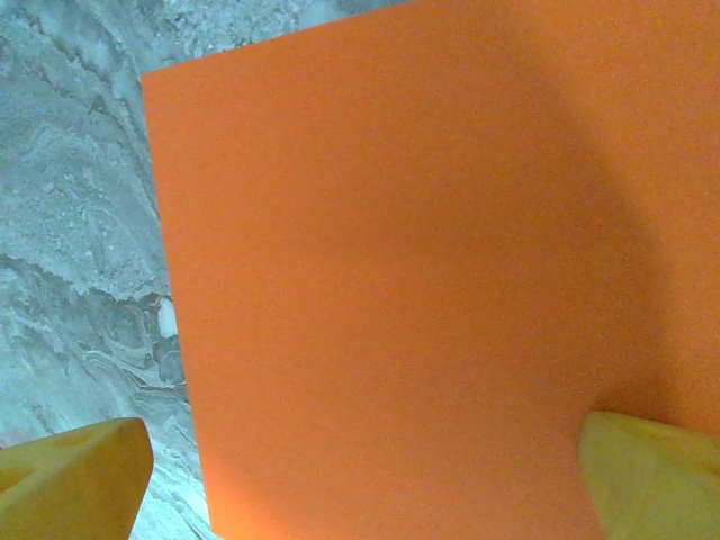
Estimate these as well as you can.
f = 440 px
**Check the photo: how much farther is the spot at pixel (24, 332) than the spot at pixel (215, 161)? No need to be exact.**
Depth difference is 6 inches.

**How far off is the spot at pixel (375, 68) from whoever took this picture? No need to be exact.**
Somewhere near 4 inches.

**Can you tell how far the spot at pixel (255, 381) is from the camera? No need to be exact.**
It's roughly 6 inches from the lens.

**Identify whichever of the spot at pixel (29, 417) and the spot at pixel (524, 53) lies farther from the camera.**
The spot at pixel (29, 417) is the more distant one.

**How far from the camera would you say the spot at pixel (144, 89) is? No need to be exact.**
Approximately 6 inches.

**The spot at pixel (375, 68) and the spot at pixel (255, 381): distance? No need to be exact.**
It comes to 4 inches.

